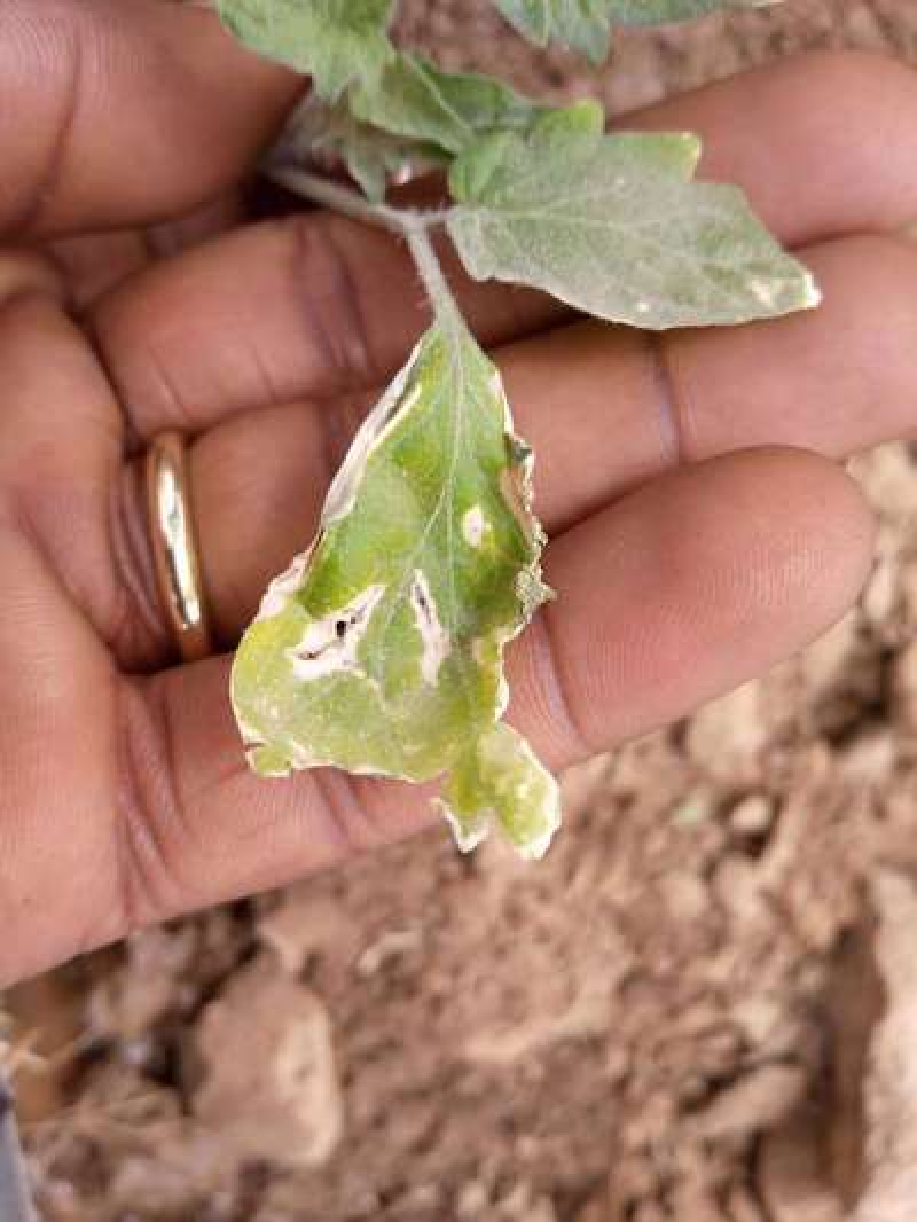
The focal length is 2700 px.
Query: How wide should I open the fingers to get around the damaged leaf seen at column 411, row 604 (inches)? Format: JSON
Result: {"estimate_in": 0.8}
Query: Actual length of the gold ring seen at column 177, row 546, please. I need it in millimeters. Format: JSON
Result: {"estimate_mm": 20}
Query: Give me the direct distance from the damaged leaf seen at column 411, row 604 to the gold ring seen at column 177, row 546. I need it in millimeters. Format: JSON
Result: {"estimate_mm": 26}
